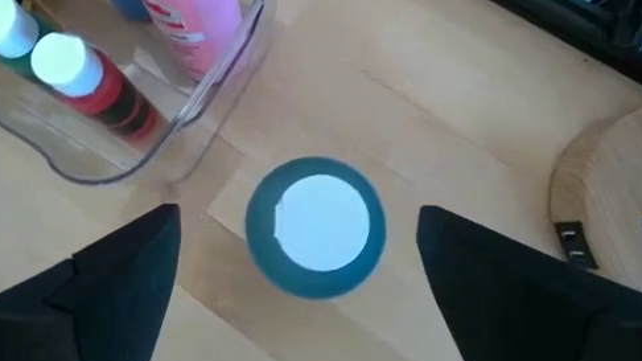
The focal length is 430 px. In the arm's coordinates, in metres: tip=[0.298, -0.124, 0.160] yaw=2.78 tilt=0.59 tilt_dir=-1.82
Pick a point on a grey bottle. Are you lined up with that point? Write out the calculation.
Grey bottle: pixel (315, 228)
Where the gripper would land: (303, 227)
Error right in the image ≈ 0.003 m
Error up in the image ≈ -0.001 m
Image right, in the arm's axes = (cos(yaw), sin(yaw)) = (cos(2.78), sin(2.78)) = (-0.935, 0.354)
Image up, in the arm's axes = (-sin(yaw), cos(yaw)) = (-0.354, -0.935)
Move = error right × image right + error up × image up = 0.003 × (-0.935, 0.354) + (-0.001) × (-0.354, -0.935) = (-0.002, 0.002) m
Target = tip + move = (0.298, -0.124) + (-0.002, 0.002) = (0.296, -0.122) m
Distance to move = √((-0.002)² + 0.002²) = 0.003 m
Lined up (within 0.02 m)? 0.003 < 0.02, so yes
